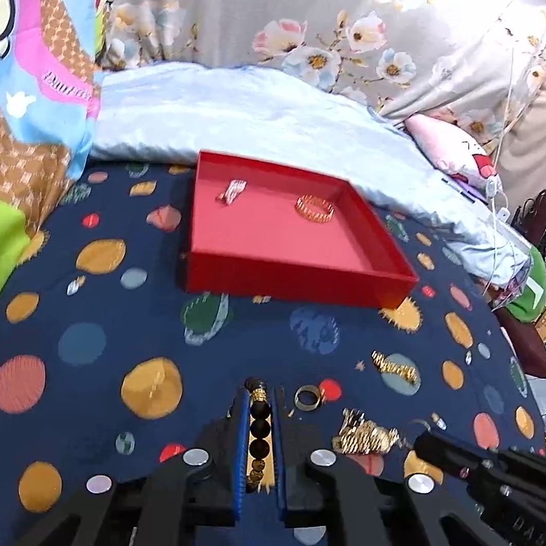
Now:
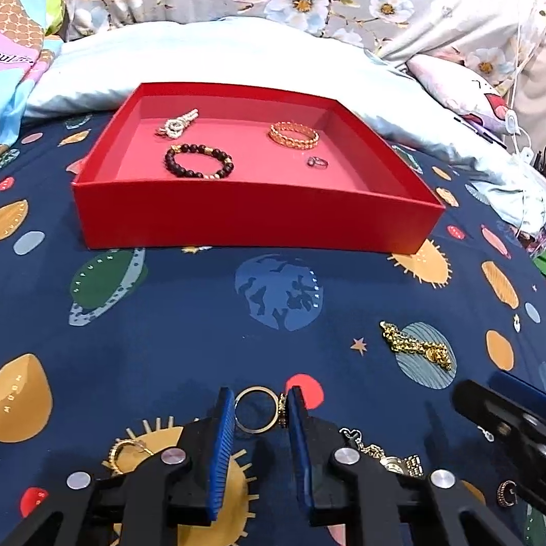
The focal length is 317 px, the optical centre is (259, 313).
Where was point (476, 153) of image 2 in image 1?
[456, 218]
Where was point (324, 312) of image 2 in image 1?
[340, 344]
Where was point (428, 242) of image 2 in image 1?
[407, 299]
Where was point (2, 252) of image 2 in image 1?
[111, 282]
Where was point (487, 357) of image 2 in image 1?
[442, 378]
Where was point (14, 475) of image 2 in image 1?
[152, 441]
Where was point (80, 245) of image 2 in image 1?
[177, 286]
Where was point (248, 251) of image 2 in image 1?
[294, 304]
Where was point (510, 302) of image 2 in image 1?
[464, 343]
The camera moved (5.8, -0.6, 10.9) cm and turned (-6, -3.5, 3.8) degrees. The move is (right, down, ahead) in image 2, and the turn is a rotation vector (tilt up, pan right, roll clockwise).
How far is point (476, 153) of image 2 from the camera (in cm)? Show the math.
Same point in image 1: (456, 218)
Lens distortion: too large to triangulate
Estimated depth ≈ 43.9 cm
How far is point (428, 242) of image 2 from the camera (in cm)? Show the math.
Same point in image 1: (407, 299)
Lens distortion: too large to triangulate
Estimated depth ≈ 24.9 cm
